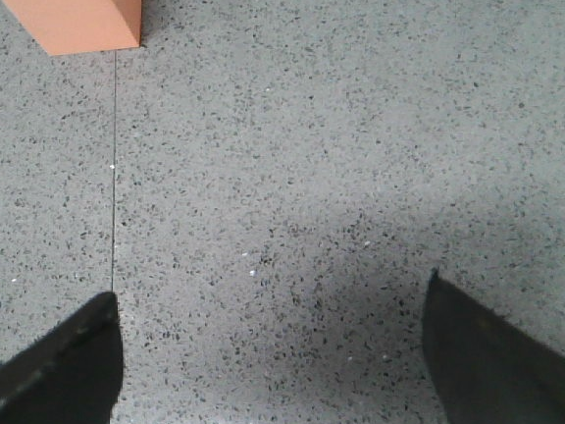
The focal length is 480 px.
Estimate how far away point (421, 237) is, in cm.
25.6
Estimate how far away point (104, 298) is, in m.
0.108
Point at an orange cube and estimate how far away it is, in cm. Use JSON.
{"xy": [74, 4], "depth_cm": 27.3}
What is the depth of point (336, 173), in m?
0.272
